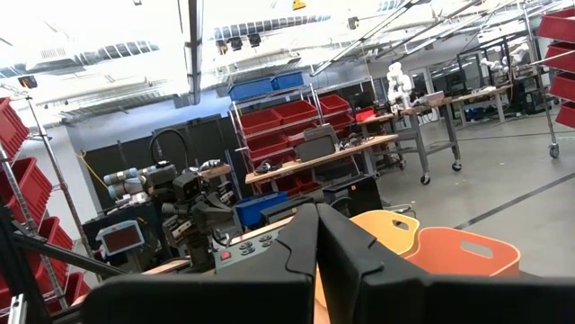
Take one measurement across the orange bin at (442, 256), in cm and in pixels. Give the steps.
Physical span ≈ 13.1 cm
Edges: (418, 249), (520, 256)
Span in pixels = √((520 - 418)² + (256 - 249)²) = 102 px
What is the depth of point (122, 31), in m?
3.451
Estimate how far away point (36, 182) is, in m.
1.487
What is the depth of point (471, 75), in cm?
474.1
